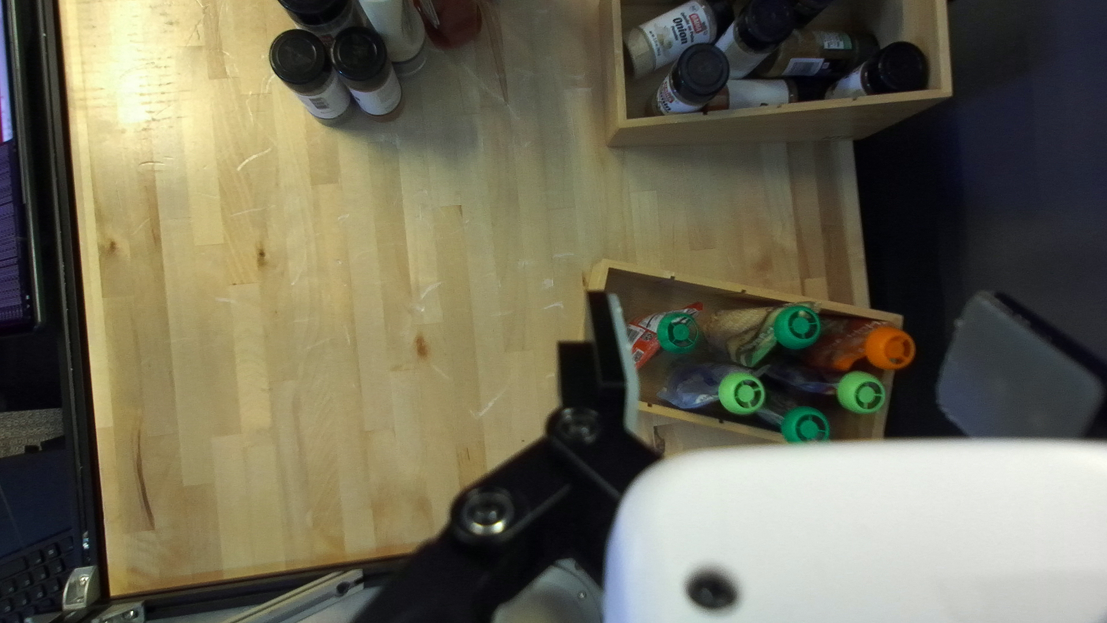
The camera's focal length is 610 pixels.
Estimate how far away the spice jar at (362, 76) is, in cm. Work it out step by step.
True size ~ 4.0 cm
Edge pixels: (344, 83), (391, 66)
Size in the image = sqrt((391 - 344)**2 + (83 - 66)**2) = 50 px
Depth = focal length * true size / size in the image = 610 * 4.0 / 50 = 48.8 cm
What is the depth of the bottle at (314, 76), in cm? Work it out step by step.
True size ~ 3.8 cm
Edge pixels: (290, 89), (332, 67)
Size in the image = sqrt((332 - 290)**2 + (89 - 67)**2) = 47 px
Depth = focal length * true size / size in the image = 610 * 3.8 / 47 = 49.3 cm
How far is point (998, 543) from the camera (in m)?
0.071
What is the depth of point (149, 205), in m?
0.571
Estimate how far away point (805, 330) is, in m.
0.443
